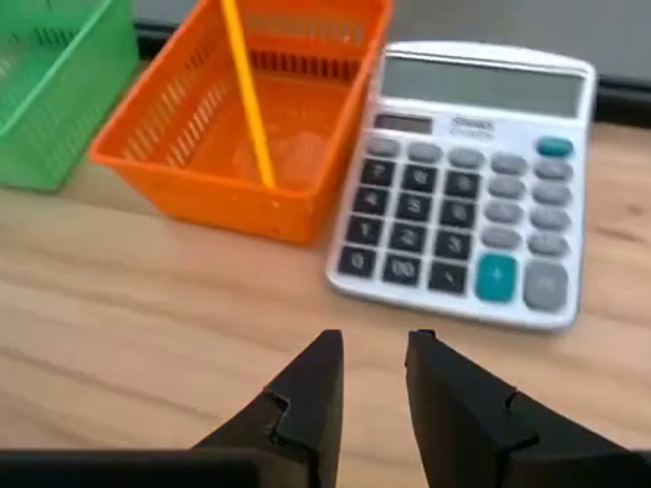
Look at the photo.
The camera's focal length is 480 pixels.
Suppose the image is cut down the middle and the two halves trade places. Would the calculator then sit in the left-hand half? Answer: yes
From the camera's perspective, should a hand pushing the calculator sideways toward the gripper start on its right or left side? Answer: right
